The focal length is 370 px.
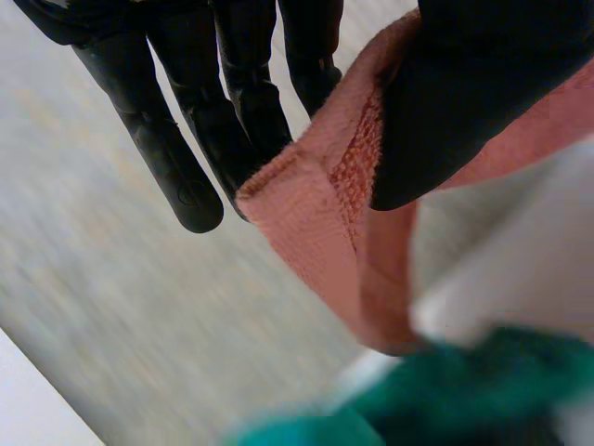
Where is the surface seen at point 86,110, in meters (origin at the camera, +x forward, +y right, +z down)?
(0.528, -0.309, -0.170)

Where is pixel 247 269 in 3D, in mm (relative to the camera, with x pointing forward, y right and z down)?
(542, -75, 65)

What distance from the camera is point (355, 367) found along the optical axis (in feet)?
1.792

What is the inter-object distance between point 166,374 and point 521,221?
0.571 meters

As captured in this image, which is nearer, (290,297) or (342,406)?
(342,406)

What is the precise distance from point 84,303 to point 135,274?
0.262ft

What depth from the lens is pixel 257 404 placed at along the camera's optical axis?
532mm

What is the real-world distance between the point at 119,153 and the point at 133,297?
8.28 inches

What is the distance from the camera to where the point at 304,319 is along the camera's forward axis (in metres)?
0.548

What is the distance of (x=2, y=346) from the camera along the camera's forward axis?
18.99 inches

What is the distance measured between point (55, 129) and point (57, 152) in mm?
34

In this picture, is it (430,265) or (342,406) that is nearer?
(342,406)

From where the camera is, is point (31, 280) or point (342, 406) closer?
point (342, 406)

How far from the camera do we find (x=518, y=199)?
0.603 meters

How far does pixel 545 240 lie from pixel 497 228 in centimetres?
14.3

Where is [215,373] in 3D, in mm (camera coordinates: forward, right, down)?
(528, -120, 215)

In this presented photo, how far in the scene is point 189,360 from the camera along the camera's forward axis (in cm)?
52.5

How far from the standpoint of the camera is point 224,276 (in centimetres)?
53.8

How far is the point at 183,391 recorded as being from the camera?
52.1cm

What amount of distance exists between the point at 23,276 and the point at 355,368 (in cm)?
49.2

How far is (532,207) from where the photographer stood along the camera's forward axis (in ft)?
1.832
